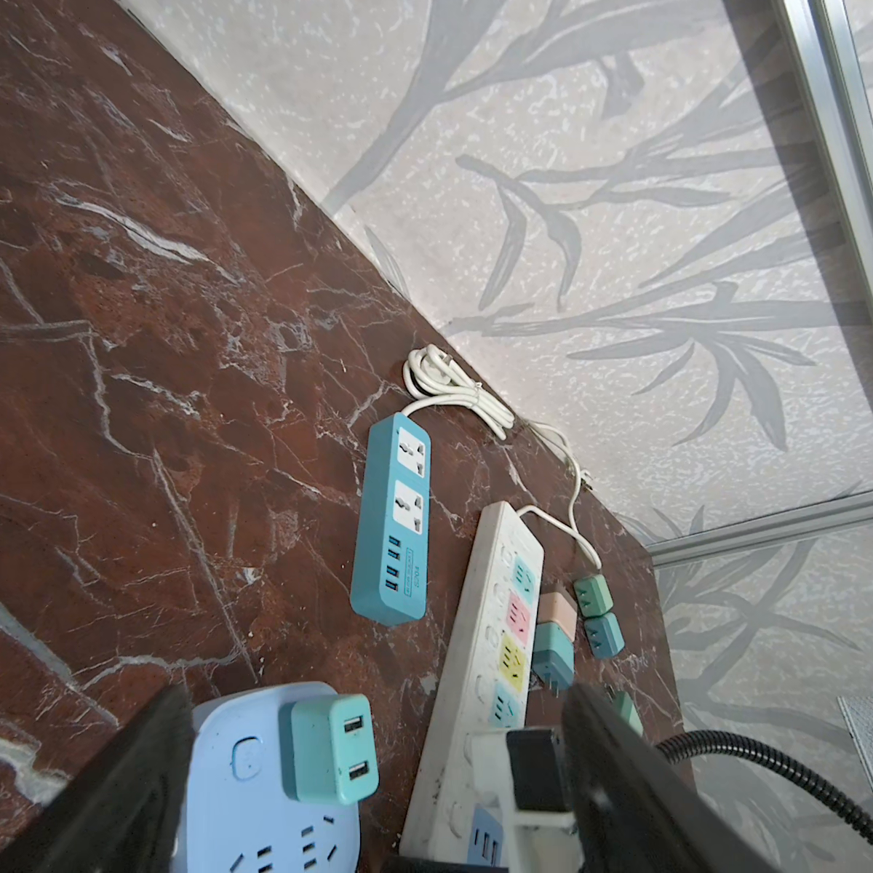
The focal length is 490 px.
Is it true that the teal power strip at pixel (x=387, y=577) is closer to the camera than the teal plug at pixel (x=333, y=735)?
no
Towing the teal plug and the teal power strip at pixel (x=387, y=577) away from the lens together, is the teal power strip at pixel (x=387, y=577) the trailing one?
no
